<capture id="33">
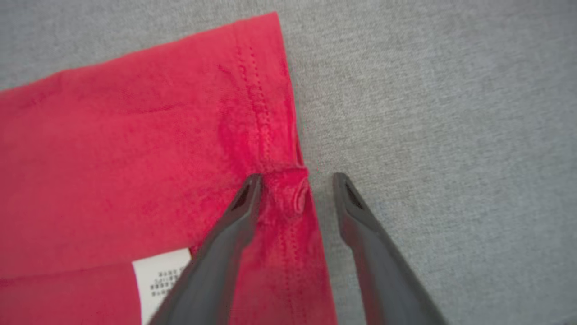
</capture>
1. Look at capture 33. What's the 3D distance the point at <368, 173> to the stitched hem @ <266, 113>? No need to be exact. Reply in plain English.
roughly 0.05 m
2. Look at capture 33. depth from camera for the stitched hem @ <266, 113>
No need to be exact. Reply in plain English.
Maybe 0.10 m.
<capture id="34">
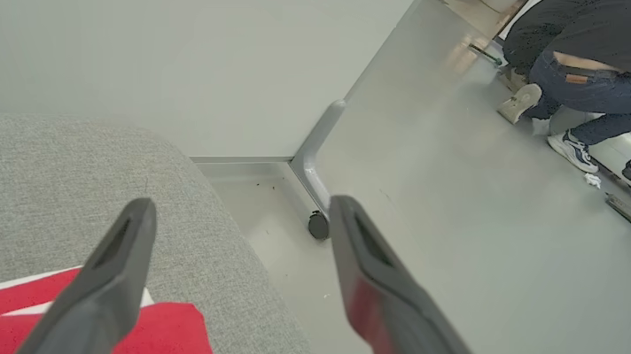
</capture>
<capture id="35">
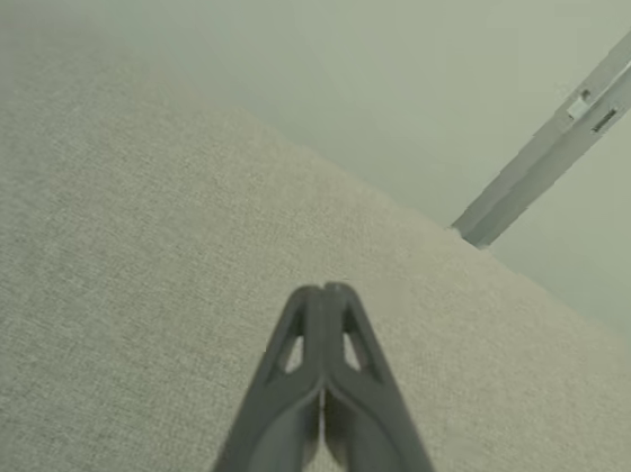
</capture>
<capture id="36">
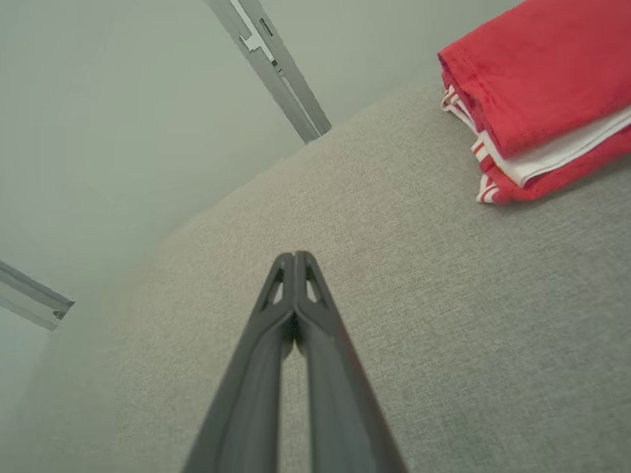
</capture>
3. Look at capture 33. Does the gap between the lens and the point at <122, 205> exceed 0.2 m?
nope
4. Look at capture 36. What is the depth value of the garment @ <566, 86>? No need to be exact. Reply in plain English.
Estimated at 0.21 m.
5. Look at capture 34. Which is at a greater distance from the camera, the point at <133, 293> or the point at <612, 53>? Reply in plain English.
Looks like the point at <612, 53>.
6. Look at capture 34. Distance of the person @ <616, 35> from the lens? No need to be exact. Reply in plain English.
It's roughly 1.94 m from the lens.
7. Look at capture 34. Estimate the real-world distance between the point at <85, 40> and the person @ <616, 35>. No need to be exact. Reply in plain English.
Around 2.08 m.
